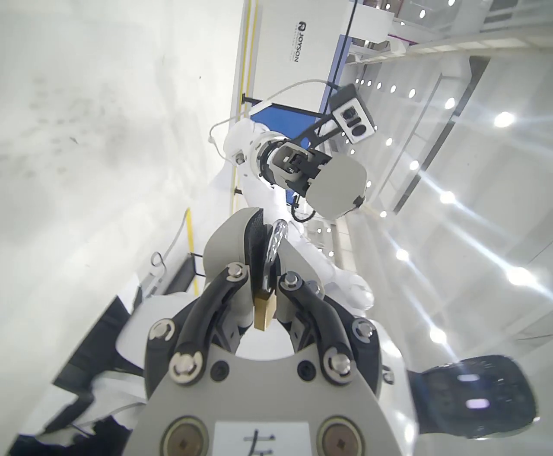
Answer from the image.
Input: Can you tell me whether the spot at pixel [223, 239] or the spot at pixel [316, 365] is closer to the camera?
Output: the spot at pixel [316, 365]
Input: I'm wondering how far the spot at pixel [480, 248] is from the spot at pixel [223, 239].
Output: ~4.908m
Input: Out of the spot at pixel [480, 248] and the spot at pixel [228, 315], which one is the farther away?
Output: the spot at pixel [480, 248]
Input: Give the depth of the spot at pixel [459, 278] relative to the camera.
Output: ~3.615m
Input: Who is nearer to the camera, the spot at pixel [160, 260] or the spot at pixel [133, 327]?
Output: the spot at pixel [133, 327]
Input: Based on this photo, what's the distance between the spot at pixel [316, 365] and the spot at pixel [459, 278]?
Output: ~5.050m
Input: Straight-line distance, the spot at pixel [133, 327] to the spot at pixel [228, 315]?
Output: ~0.482m
